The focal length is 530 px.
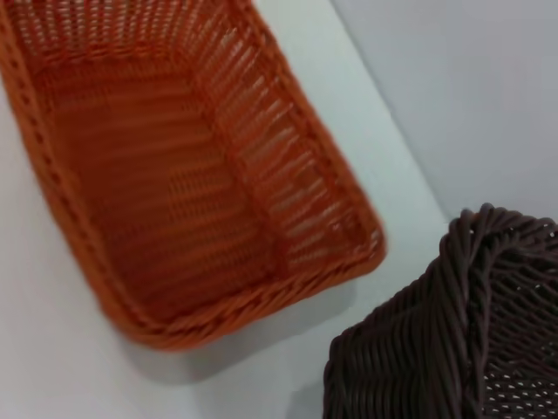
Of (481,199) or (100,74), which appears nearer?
(100,74)

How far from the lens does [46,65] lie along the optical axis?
0.404 meters

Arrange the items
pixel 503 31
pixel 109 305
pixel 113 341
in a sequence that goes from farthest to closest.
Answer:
pixel 503 31, pixel 113 341, pixel 109 305

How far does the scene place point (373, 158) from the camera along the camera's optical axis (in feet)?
1.799

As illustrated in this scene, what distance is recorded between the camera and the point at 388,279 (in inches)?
18.76

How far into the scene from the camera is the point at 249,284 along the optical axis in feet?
1.300

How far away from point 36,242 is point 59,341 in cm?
6.9

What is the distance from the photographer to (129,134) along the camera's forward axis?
410mm

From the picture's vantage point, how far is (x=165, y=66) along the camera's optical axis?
459 millimetres

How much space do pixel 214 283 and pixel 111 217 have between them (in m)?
0.086

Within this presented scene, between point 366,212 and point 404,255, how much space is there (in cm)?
13.2

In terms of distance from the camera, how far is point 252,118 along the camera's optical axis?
17.26 inches

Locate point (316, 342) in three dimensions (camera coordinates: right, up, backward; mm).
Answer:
(24, -102, -411)

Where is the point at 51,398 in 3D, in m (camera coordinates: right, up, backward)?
(-0.136, -0.110, -0.311)

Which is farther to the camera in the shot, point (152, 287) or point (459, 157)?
point (459, 157)

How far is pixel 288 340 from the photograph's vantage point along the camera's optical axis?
0.401 meters

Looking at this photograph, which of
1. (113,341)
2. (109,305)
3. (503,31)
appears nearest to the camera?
(109,305)

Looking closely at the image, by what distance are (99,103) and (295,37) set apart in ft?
0.835

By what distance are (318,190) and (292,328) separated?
108mm

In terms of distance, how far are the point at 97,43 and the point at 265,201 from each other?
183 mm

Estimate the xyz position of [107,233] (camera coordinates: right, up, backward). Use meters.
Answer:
(-0.122, -0.016, -0.366)

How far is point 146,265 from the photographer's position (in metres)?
0.367
